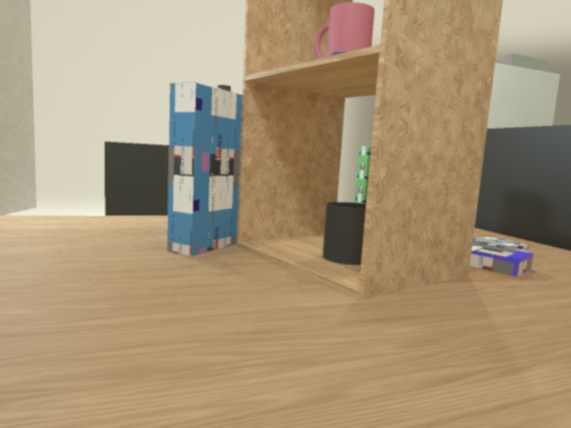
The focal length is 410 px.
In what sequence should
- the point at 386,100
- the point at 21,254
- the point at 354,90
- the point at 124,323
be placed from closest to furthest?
the point at 124,323
the point at 386,100
the point at 21,254
the point at 354,90

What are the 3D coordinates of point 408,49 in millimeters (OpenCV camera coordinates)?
(147, -197, 490)

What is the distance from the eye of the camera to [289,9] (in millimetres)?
745

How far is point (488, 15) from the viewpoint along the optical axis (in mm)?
578

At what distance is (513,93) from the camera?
177.3cm

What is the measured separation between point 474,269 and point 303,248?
29.0 cm

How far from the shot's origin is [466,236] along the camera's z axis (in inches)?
24.88

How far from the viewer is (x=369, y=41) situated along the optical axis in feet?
2.009

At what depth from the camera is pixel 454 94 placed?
0.559m

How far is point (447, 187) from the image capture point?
582mm

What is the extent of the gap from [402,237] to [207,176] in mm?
329

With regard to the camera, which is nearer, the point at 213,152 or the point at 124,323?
the point at 124,323

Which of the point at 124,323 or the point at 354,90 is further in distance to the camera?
the point at 354,90

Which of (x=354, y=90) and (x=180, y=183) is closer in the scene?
(x=180, y=183)

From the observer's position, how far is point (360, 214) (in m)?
0.630

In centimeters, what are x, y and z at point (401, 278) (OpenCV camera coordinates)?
(15.5, 8.7, 55.0)

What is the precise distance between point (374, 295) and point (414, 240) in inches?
3.84

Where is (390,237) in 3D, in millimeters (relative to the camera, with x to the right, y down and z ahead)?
(134, 30, 523)

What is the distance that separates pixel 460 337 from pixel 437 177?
232 millimetres

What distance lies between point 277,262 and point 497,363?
0.358 metres

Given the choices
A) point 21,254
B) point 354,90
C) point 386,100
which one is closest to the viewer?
point 386,100

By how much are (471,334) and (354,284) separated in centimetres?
15.9

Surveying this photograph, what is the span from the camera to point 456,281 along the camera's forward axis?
614mm
